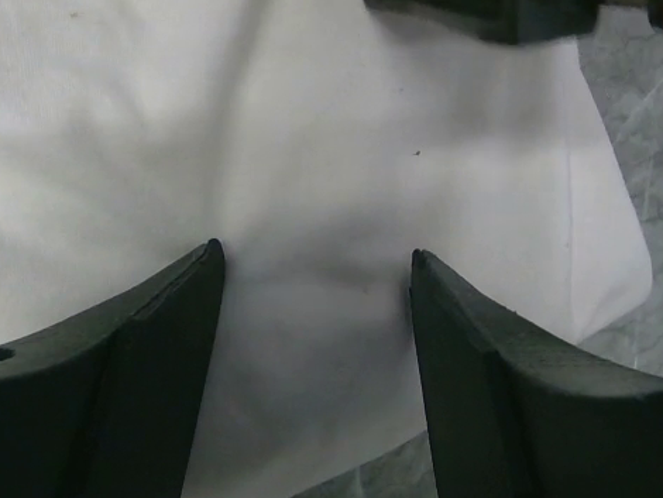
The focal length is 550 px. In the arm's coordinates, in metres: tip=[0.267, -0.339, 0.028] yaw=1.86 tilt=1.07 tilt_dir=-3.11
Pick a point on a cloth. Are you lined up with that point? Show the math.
Cloth: at (141, 65)
Going straight down, the gripper lands at: (300, 261)
Offset right in the picture ≈ -0.046 m
Offset up in the picture ≈ 0.053 m
Picture right, in the arm's axes = (cos(yaw), sin(yaw)) = (cos(1.86), sin(1.86)) = (-0.285, 0.958)
Picture up, in the arm's axes = (-sin(yaw), cos(yaw)) = (-0.958, -0.285)
Move = offset right × picture right + offset up × picture up = -0.046 × (-0.285, 0.958) + 0.053 × (-0.958, -0.285) = (-0.038, -0.059) m
New position = tip + move = (0.267, -0.339) + (-0.038, -0.059) = (0.229, -0.398) m
Distance to move = √((-0.038)² + (-0.059)²) = 0.070 m
Lined up (within 0.02 m)? 0.070 ≥ 0.02, so no
